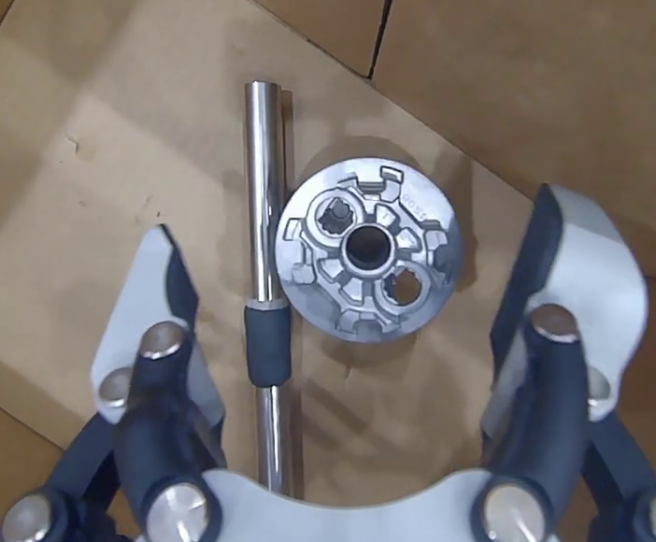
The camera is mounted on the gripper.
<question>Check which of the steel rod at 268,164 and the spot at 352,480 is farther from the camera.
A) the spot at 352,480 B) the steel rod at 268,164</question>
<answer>A</answer>
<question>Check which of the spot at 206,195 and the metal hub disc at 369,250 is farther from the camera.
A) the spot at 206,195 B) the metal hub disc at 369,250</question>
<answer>A</answer>
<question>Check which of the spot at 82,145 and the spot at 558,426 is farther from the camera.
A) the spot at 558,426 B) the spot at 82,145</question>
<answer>B</answer>
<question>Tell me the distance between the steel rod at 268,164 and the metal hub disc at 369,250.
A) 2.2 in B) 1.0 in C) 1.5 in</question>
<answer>A</answer>
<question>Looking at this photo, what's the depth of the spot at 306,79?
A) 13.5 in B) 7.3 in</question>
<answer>B</answer>
